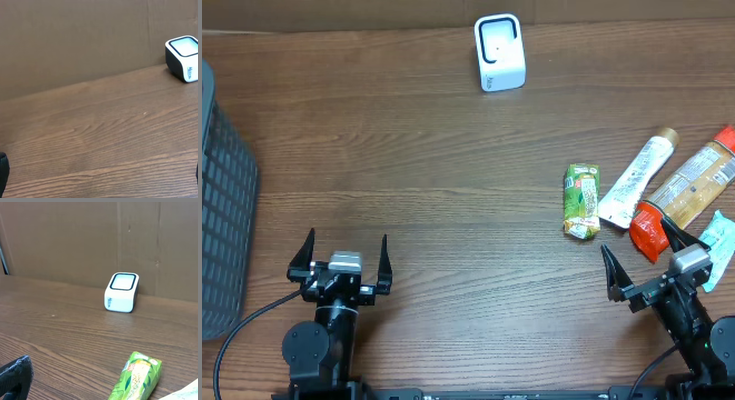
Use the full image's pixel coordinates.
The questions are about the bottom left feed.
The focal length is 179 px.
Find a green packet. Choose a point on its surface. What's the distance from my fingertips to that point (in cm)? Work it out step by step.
Where the fingertips would meet: pixel (117, 365), depth ≈ 9.5 cm
Green packet: pixel (137, 377), depth ≈ 26.7 cm
Forward = object depth − fingertip depth = 26.7 − 9.5 = 17.2 cm
Right of the fingertips ≈ 2.9 cm
Down from the fingertips ≈ 8.1 cm
Total distance = √(forward² + right² + down²) = √(17.2² + 2.9² + 8.1²) = 19.2 cm
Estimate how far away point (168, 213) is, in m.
0.526
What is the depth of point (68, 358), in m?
0.368
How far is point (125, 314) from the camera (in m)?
0.529
